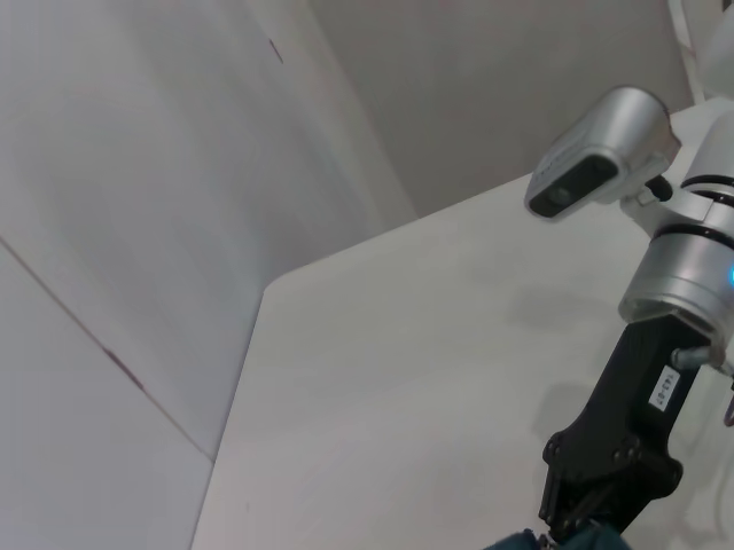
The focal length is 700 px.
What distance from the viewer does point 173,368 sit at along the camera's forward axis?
1.949 feet

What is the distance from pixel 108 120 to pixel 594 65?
1051 mm

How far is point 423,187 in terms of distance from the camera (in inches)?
61.09

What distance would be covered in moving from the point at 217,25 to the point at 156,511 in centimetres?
62.9

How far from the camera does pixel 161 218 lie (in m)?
0.648

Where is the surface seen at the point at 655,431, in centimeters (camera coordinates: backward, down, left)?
(-33.1, 7.2, -13.9)

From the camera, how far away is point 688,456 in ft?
1.359

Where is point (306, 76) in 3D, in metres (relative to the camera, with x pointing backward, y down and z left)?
(-1.179, -0.340, 0.089)

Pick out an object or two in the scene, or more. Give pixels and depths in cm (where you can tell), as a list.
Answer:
- grey wall (173,172): 69.3 cm
- bag (579,539)

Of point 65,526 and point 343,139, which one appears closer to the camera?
point 65,526

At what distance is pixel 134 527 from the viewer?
497mm

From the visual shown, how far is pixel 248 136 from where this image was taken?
88.5cm

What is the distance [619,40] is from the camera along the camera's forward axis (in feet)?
4.406

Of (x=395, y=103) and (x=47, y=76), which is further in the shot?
(x=395, y=103)

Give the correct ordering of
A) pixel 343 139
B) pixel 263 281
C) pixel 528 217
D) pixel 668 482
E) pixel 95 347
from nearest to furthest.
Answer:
pixel 668 482
pixel 95 347
pixel 528 217
pixel 263 281
pixel 343 139

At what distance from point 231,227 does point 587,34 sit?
906 millimetres

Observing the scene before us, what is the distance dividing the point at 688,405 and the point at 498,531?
0.468 feet

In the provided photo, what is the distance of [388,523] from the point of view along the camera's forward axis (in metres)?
0.484
